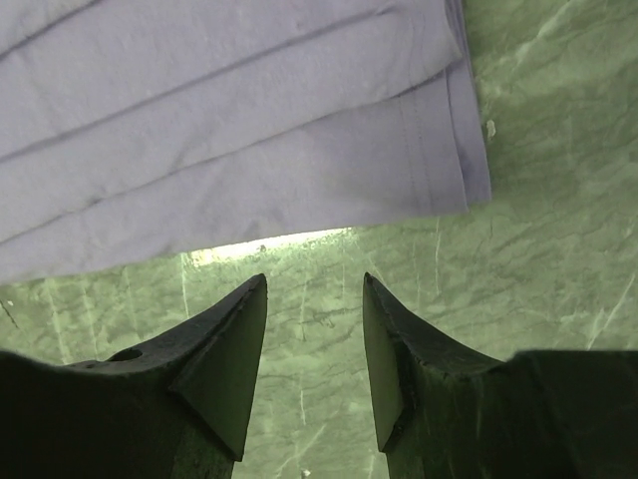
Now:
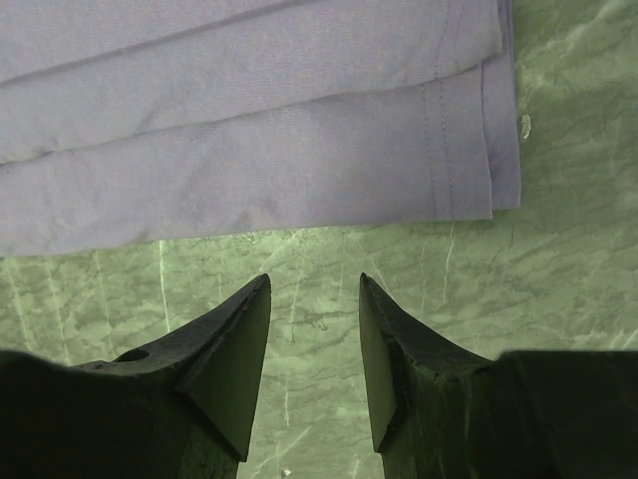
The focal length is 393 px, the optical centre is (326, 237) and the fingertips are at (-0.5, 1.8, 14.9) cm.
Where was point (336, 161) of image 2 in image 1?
[330, 171]
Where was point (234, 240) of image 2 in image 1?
[247, 249]
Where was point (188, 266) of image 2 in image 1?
[207, 276]
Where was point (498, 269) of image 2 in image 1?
[483, 259]
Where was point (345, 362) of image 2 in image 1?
[353, 357]
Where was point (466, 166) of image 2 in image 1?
[441, 166]
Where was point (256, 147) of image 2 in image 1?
[261, 164]
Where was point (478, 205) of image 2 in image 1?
[454, 199]
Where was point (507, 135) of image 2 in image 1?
[475, 137]
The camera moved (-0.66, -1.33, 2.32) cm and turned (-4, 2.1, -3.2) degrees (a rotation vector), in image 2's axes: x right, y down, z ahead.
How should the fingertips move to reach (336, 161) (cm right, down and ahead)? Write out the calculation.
Match in image 1: (330, 171)
Lens distortion: small
With the camera's turn undone = (330, 171) rotated by (4, -2.1, 3.2) degrees = (320, 142)
Parallax in y = 142 - 161 = -19 px
Pixels from centre = 142 - 237 = -95 px
Depth = (focal length × move down - pixels from centre × move ahead) / parallax = (393 × (-1.33) - (-95) × 2.32) / (-19) = (-522.69 - (-220.4)) / (-19) = -302.29 / (-19) = 15.9 cm
Right of the camera = (x - centre x) × depth / focal length = (336 - 326) × 15.9 / 393 = 0.4 cm
Down from the camera = (y - centre y) × depth / focal length = (161 - 237) × 15.9 / 393 = -3.1 cm
From the fingertips = (right, down, depth) - fingertips = (0.4, -3.1, 15.9) - (-0.5, 1.8, 14.9) = (0.9, -4.9, 1.0) cm
If I closed now, would that point be between the fingertips? no
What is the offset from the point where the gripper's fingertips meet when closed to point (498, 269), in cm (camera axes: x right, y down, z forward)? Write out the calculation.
Match in image 1: (483, 259)
Lens distortion: small
With the camera's turn undone = (483, 259) rotated by (4, -2.1, 3.2) degrees = (466, 240)
Parallax in x = 466 - 498 = -32 px
Pixels from centre = 466 - 326 = 140 px
Depth = (focal length × move right - pixels from centre × move ahead) / parallax = (393 × (-0.66) - 140 × 2.32) / (-32) = (-259.38 - 324.8) / (-32) = -584.18 / (-32) = 18.3 cm
Right of the camera = (x - centre x) × depth / focal length = (498 - 326) × 18.3 / 393 = 8.0 cm
Down from the camera = (y - centre y) × depth / focal length = (269 - 237) × 18.3 / 393 = 1.5 cm
From the fingertips = (right, down, depth) - fingertips = (8.0, 1.5, 18.3) - (-0.5, 1.8, 14.9) = (8.5, -0.3, 3.4) cm
If I closed now, would that point be between the fingertips? no
